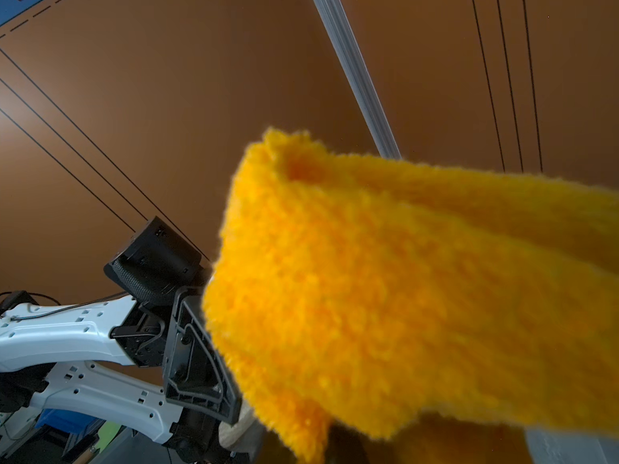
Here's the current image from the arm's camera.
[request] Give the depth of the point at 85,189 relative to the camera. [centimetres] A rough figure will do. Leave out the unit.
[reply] 59
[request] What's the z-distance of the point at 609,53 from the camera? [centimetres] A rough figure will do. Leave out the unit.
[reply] 36
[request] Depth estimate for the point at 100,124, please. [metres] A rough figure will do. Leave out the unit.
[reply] 0.57
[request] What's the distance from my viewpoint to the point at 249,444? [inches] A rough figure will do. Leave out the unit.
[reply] 3
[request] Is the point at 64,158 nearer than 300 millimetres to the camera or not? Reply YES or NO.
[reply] NO
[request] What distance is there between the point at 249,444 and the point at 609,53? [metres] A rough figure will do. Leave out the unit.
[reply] 0.59
